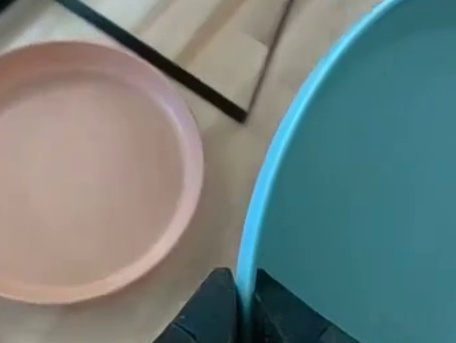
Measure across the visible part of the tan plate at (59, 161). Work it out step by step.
Real span ≈ 18.4 cm
Opposite edges: (58, 43), (58, 302)
Apparent span = 302 - 43 = 259 px
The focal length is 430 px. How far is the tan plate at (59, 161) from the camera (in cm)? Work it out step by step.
Distance from the camera = focal length * real span / apparent span = 430 * 18.4 / 259 = 30.5 cm
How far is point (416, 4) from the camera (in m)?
0.117
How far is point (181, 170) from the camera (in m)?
0.314
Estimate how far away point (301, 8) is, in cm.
37.2
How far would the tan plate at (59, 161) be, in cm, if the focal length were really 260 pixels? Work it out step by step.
Distance from the camera = focal length * real span / apparent span = 260 * 18.4 / 259 = 18.5 cm
